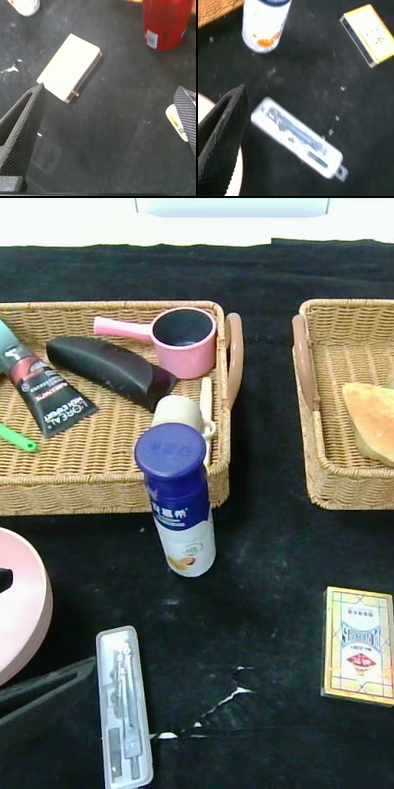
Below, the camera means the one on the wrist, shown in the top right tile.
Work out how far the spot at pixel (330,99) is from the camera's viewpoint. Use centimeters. 30.9 centimeters
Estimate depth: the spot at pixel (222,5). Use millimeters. 293 millimeters
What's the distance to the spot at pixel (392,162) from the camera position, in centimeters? 30.3 centimeters
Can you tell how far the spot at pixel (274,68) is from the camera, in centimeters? 30.2 centimeters
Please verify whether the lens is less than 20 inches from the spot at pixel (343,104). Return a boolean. true
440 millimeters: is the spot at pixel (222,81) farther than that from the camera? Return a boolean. false
